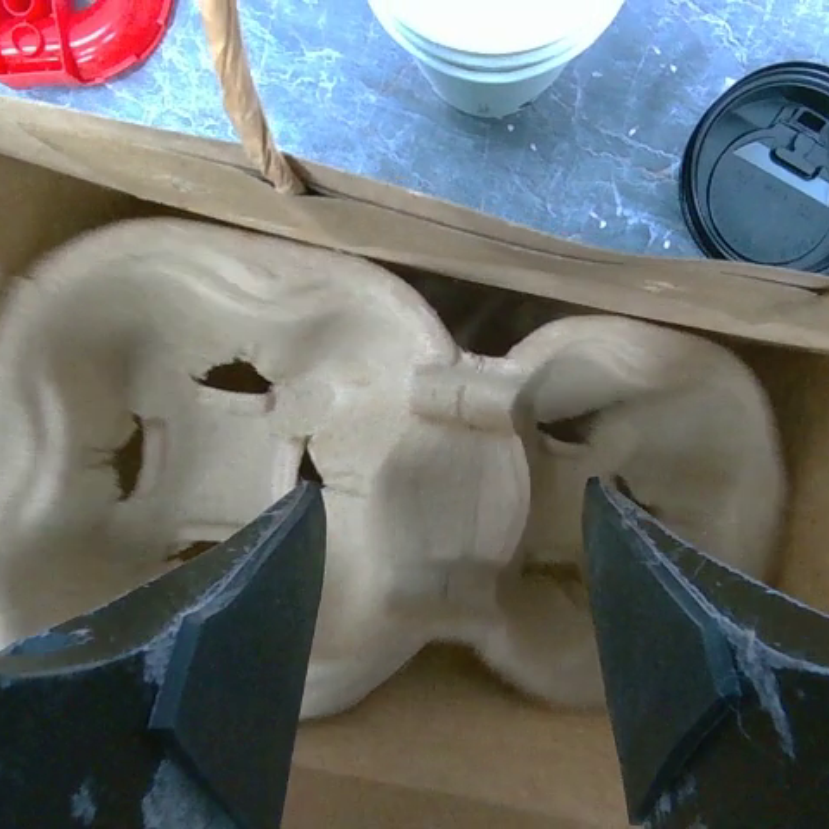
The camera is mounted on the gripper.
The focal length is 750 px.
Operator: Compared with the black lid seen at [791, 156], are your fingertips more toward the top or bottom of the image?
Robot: bottom
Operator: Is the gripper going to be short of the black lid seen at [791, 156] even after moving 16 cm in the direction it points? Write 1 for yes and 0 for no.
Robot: 1
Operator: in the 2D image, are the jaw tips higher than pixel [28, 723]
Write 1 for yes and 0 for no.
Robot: 1
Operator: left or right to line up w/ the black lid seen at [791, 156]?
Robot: right
